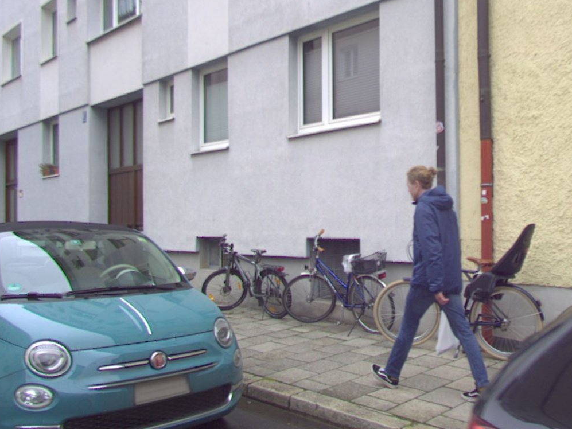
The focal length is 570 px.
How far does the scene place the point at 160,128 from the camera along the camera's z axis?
10770 mm

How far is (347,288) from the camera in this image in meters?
6.83

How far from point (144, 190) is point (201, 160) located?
9.50 feet

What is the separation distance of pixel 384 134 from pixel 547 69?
2.04 m

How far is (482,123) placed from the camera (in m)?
5.58

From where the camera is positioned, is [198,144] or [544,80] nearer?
[544,80]

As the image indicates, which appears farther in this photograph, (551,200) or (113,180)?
(113,180)

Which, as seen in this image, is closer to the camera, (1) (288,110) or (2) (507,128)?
(2) (507,128)

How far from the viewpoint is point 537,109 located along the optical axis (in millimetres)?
5208

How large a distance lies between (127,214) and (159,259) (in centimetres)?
820

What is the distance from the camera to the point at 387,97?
659 centimetres

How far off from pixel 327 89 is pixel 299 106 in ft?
1.93

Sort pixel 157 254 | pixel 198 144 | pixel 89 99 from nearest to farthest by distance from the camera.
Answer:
pixel 157 254 < pixel 198 144 < pixel 89 99

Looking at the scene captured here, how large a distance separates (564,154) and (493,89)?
1030 millimetres

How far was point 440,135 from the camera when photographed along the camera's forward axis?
6.04 metres

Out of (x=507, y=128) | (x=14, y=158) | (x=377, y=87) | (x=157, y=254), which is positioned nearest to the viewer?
(x=157, y=254)

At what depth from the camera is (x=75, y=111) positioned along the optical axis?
542 inches

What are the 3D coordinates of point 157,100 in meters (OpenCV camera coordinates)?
(-2.27, -2.00, 10.87)

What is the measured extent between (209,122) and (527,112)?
6.00 m

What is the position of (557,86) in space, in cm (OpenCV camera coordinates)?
(255, -118, 505)

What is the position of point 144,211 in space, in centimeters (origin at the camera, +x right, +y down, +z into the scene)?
(-279, -5, 1221)

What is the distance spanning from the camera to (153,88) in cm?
1106

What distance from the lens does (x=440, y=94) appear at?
19.9 feet
